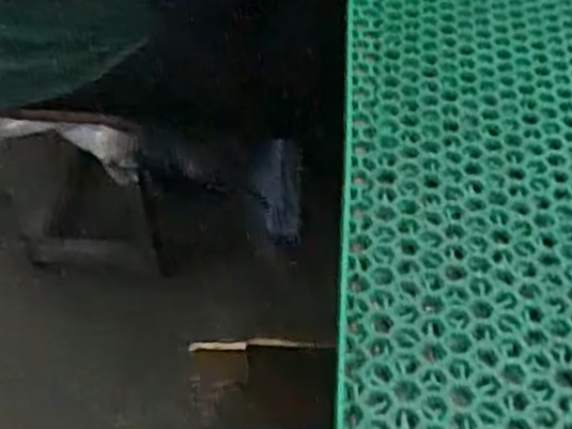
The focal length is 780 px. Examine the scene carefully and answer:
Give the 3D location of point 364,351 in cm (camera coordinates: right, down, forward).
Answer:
(3.1, 5.4, 29.9)

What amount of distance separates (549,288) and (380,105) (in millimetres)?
133

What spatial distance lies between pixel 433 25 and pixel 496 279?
18.3 cm

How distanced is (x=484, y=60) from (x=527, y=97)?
3.5 centimetres

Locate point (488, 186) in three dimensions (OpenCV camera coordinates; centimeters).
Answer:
(9.7, -1.3, 36.1)

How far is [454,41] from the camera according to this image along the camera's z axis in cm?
43.5

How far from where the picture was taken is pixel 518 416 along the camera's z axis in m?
0.280

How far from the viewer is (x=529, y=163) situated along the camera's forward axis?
14.65 inches

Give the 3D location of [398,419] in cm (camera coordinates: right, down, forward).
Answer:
(4.2, 7.6, 27.8)

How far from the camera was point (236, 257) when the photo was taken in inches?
46.83

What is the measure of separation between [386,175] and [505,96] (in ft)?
0.298

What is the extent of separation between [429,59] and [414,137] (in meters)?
0.065

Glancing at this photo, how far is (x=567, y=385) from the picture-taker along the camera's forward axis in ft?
0.948

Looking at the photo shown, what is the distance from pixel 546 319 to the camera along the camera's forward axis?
309 mm

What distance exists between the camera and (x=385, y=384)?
28.7cm

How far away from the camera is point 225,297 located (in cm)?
122.0

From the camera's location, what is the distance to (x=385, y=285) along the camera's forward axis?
32.1 cm
